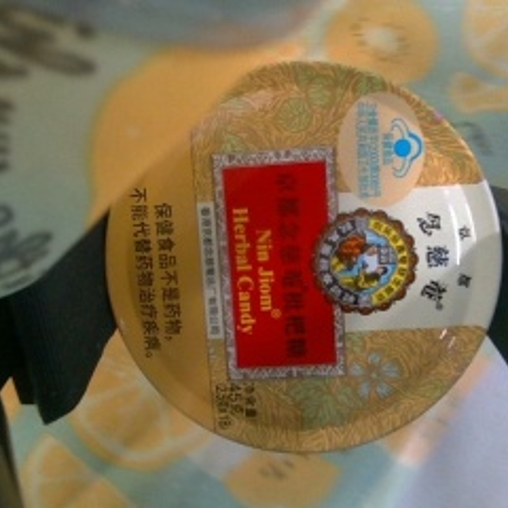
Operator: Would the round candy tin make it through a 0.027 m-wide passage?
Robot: no
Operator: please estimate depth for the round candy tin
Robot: about 0.071 m
